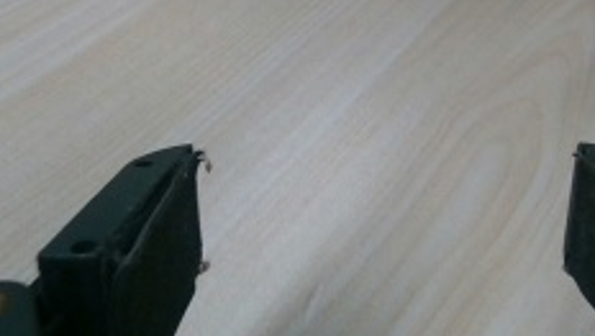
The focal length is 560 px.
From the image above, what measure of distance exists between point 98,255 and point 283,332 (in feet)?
0.263

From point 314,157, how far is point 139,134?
0.170 ft

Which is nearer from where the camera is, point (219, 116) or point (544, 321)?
point (544, 321)

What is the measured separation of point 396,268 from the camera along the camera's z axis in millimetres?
150

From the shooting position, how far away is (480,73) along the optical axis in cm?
19.2

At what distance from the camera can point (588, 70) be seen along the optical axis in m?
0.197

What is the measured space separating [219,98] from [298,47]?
35mm

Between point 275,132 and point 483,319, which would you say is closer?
point 483,319

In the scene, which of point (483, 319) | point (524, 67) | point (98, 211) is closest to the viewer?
point (98, 211)

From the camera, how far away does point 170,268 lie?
8.5cm

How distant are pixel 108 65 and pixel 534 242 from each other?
0.142 meters

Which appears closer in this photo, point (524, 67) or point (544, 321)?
point (544, 321)

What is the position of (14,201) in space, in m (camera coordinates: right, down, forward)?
(-0.075, 0.009, 0.154)

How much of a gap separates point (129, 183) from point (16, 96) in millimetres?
109

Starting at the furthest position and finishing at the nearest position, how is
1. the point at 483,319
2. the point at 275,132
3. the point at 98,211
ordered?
the point at 275,132
the point at 483,319
the point at 98,211

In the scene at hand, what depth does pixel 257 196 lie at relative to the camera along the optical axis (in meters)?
0.159

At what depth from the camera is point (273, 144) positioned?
16.9cm

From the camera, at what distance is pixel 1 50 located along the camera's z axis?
0.183m

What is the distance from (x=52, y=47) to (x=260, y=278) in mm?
105

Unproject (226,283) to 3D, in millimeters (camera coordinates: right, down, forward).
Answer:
(-17, 29, 145)

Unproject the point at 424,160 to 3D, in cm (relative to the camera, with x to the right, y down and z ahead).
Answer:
(3.9, -0.2, 17.0)

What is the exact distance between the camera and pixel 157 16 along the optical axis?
196 millimetres

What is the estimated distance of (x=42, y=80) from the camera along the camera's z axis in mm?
177
